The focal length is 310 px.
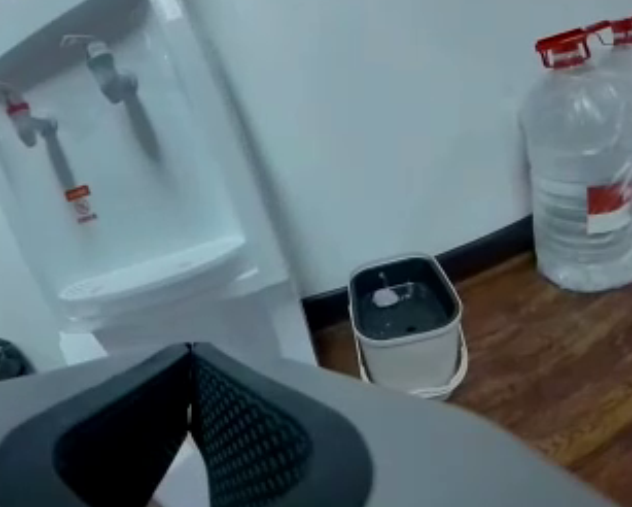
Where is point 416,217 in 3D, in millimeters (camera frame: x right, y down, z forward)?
(229, -76, 730)

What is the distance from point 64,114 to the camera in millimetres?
227

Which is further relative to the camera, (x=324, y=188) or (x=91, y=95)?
(x=324, y=188)

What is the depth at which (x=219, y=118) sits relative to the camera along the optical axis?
250mm

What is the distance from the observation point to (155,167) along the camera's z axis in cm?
27.3

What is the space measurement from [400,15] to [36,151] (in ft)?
2.351

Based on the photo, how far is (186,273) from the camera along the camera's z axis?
279mm

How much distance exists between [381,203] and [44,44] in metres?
0.667

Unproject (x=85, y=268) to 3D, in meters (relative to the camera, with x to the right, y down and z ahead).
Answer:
(-0.262, 0.029, 0.297)

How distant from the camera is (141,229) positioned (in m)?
0.296

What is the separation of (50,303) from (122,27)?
1.089 feet

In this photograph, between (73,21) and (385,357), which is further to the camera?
(385,357)

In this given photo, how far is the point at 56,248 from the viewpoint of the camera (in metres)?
0.274

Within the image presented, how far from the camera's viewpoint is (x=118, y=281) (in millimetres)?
287

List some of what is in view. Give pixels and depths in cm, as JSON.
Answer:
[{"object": "dispenser", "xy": [99, 130], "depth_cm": 24.6}]

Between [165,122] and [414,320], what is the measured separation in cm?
50.4

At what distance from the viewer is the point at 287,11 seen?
51.8 centimetres
